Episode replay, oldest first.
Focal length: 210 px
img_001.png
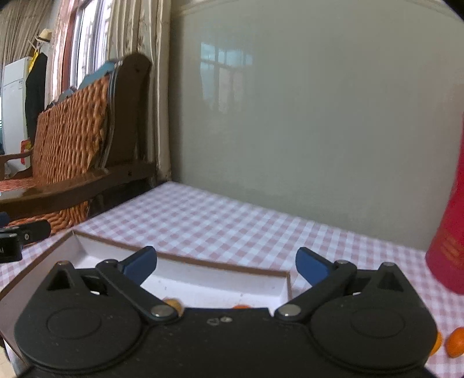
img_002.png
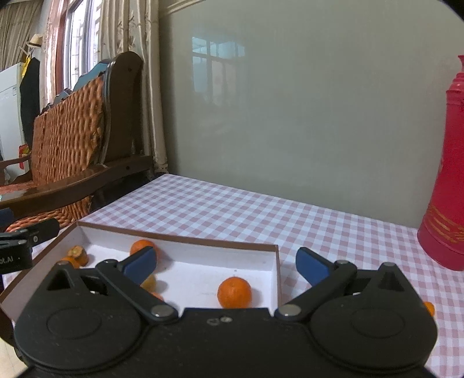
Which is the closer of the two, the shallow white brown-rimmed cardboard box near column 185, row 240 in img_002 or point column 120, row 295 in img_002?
point column 120, row 295 in img_002

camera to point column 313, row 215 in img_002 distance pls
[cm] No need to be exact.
40

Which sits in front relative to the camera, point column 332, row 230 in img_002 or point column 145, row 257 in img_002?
point column 145, row 257 in img_002

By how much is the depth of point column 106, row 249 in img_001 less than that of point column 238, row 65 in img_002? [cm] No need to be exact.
18

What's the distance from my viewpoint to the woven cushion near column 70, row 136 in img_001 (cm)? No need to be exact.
63

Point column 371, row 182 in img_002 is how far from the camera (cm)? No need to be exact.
39

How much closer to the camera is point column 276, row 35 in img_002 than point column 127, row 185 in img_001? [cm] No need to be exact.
18

